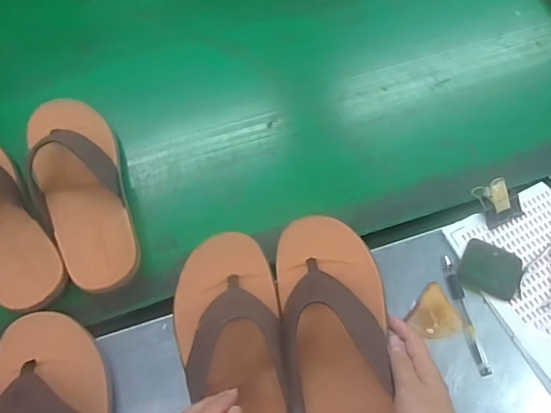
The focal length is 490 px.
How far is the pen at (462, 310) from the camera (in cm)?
53.7
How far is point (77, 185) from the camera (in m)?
0.565
